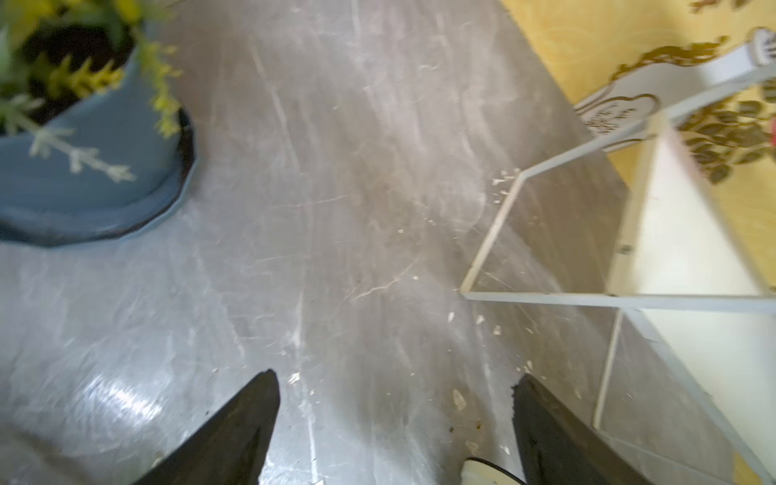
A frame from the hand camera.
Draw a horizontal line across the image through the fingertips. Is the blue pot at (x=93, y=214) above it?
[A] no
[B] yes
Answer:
[B] yes
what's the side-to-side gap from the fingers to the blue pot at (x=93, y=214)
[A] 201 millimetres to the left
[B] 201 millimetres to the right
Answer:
[A] 201 millimetres to the left
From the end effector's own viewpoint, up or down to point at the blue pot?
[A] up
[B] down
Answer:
[A] up
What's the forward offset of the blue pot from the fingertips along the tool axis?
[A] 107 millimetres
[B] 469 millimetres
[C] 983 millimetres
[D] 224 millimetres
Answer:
[A] 107 millimetres
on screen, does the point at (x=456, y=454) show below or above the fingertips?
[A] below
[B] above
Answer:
[A] below
